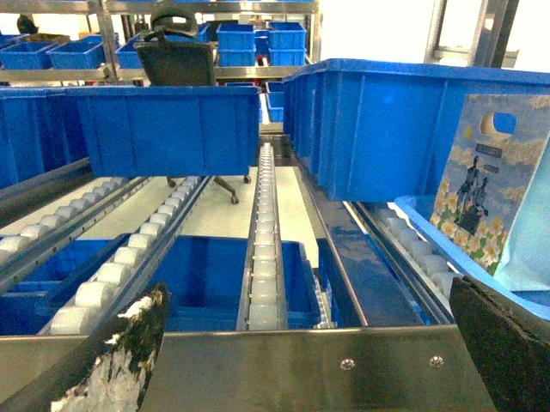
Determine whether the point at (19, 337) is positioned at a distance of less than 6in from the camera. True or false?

false

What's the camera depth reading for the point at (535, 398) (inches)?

2.9in

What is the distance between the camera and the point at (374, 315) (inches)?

9.4in

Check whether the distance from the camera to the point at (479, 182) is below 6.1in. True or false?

false

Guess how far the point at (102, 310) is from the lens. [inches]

11.4in

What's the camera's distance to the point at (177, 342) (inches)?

8.3in

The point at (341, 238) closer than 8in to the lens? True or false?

false

